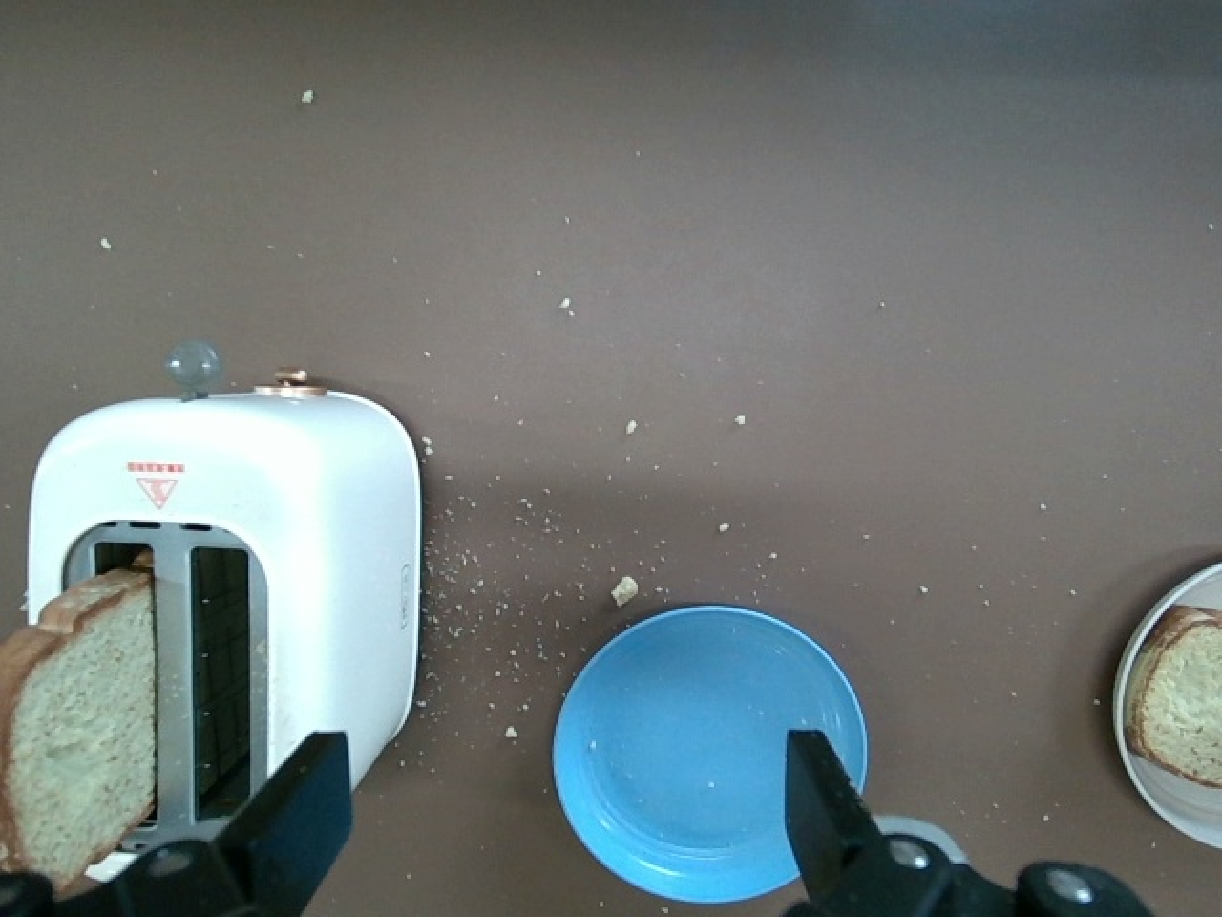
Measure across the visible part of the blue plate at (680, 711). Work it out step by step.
Physical span ≈ 19.5 cm
Edges: (616, 871), (795, 630)
Span in pixels = √((795 - 616)² + (871 - 630)²) = 300 px
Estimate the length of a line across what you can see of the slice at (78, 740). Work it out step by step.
Physical span ≈ 11.0 cm
Edges: (78, 585), (78, 877)
Span in pixels = 877 - 585 = 292 px
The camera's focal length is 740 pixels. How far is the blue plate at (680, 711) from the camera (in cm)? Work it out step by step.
Distance from the camera = focal length × physical span / span in pixels = 740 × 19.5 / 300 = 48.1 cm
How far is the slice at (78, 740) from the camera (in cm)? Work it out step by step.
Distance from the camera = focal length × physical span / span in pixels = 740 × 11.0 / 292 = 27.9 cm
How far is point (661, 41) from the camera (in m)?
0.438
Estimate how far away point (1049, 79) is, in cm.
43.8
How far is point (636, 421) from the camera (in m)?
0.463
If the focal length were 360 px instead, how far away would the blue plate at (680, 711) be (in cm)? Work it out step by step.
Distance from the camera = focal length × physical span / span in pixels = 360 × 19.5 / 300 = 23.4 cm
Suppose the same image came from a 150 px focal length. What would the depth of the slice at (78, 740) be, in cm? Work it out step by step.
Distance from the camera = focal length × physical span / span in pixels = 150 × 11.0 / 292 = 5.7 cm
